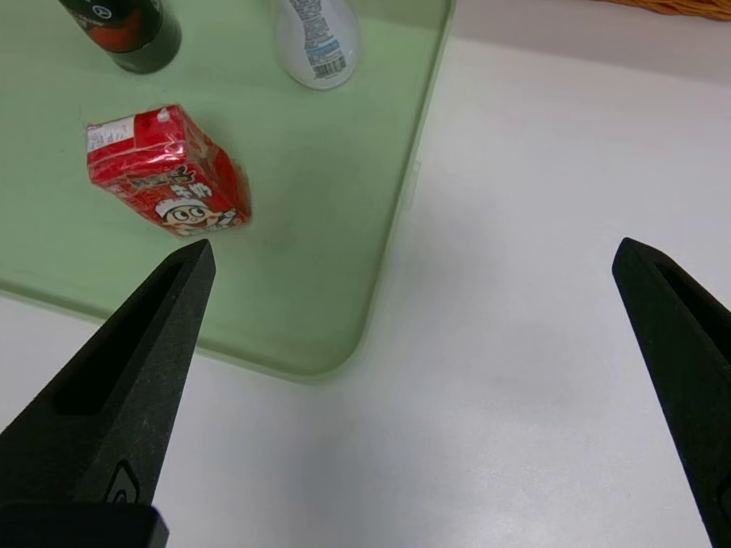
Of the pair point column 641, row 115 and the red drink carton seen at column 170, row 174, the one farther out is point column 641, row 115.
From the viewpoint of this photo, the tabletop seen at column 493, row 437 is 0.281 meters away.
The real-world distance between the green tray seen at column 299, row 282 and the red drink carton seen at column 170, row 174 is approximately 0.097 meters.
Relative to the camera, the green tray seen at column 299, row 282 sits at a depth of 0.307 meters.
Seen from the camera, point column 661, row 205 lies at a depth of 0.295 meters.
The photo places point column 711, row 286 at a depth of 0.284 meters.
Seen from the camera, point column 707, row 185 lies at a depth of 0.294 meters.
